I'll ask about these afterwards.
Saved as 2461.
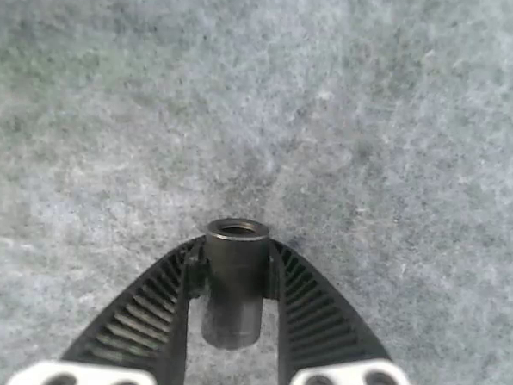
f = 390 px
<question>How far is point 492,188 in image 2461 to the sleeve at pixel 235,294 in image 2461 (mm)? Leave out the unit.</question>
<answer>92</answer>
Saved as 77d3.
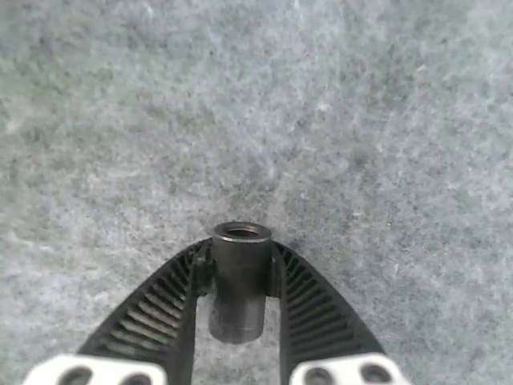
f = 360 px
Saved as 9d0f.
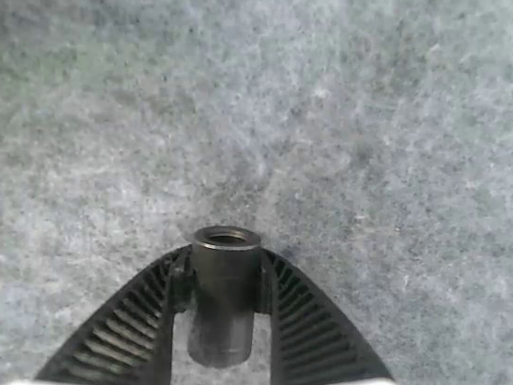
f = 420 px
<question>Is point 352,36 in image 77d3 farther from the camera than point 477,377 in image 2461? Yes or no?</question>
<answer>no</answer>
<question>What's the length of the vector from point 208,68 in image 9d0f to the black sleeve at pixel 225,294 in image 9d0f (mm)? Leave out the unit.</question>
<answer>64</answer>
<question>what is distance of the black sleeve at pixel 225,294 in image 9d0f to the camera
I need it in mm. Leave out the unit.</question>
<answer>111</answer>
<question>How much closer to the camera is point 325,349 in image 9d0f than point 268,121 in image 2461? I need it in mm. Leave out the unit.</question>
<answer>35</answer>
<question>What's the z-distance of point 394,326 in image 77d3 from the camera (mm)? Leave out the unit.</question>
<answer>137</answer>
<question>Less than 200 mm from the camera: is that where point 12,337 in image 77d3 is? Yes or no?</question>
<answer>yes</answer>
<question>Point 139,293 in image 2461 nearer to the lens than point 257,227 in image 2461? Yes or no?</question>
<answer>yes</answer>
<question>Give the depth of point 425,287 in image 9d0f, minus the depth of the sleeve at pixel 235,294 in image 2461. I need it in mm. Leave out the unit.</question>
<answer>24</answer>
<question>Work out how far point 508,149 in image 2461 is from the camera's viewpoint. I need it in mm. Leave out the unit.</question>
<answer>130</answer>
